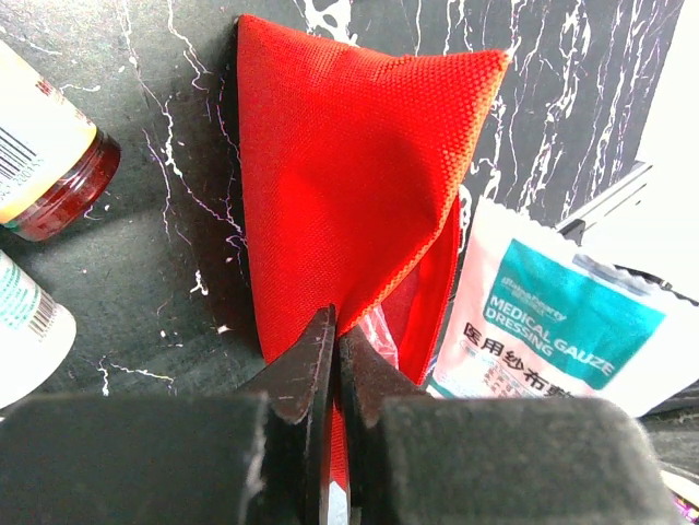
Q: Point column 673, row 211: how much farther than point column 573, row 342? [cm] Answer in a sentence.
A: Point column 673, row 211 sits 52.0 cm further back.
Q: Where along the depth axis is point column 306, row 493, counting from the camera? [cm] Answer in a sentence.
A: I'd estimate 6.4 cm.
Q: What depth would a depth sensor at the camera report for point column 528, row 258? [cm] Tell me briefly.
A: Depth: 9.9 cm.
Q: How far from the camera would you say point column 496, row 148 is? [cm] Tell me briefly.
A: Somewhere near 34.7 cm.
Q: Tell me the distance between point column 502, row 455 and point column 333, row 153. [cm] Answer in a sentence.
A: My estimate is 10.9 cm.
